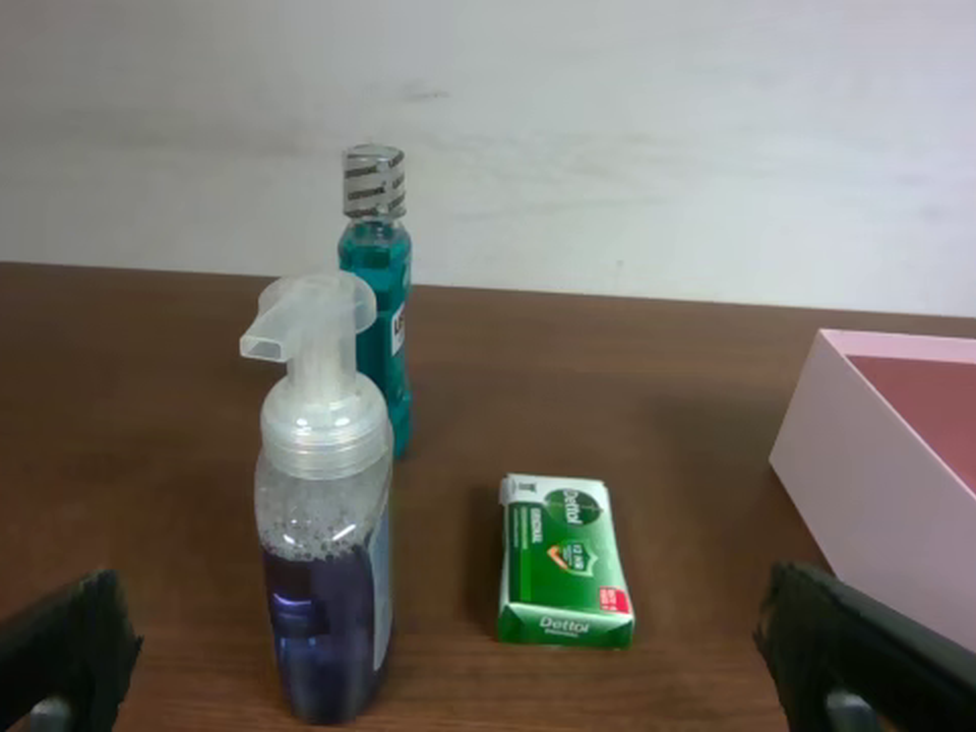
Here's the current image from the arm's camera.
If x were measured leftward from the right edge, which of the bottle at (324, 423) and the image centre would have the higher x, the object or the centre?
A) the centre
B) the object

B) the object

When packing items in order from the camera's right side to its left side, would the gripper be packed before the green Dettol soap at (564, 592)?
A) no
B) yes

A) no

If this photo were mirrored left-to-right, would the bottle at (324, 423) then appear to the left of the green Dettol soap at (564, 592)?
A) no
B) yes

A) no

